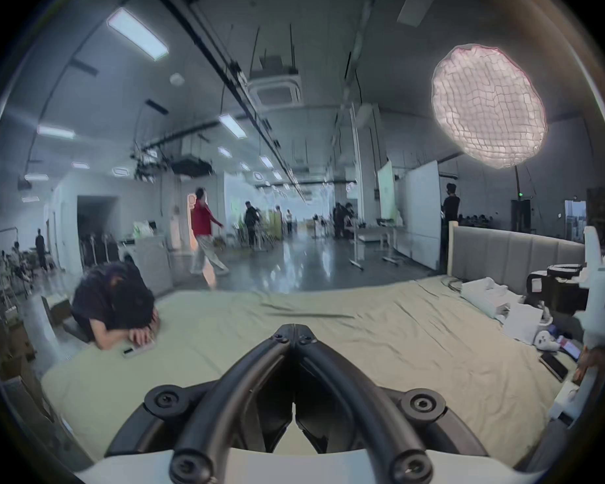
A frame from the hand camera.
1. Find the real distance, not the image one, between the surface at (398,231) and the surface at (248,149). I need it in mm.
6566 mm
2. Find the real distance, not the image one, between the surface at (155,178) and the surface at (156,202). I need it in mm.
987 mm
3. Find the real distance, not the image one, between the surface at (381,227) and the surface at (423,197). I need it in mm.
968 mm
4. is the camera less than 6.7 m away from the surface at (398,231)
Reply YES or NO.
YES
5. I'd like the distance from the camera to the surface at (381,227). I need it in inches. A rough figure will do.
131 in
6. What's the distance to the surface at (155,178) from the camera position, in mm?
5799 mm
